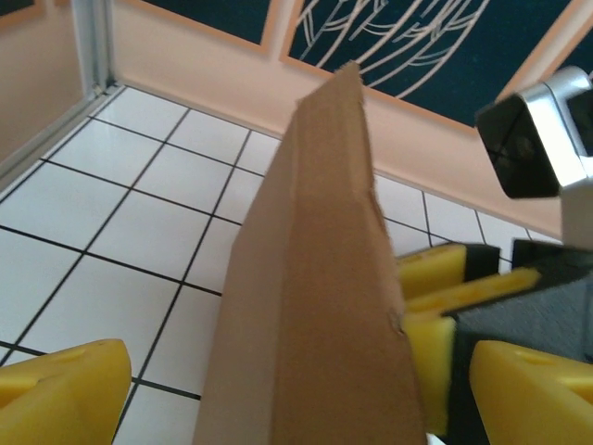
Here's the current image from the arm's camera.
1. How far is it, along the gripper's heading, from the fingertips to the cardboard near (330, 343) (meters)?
~0.020 m.
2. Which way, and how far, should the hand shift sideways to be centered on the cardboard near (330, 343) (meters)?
Right: 0.010 m.
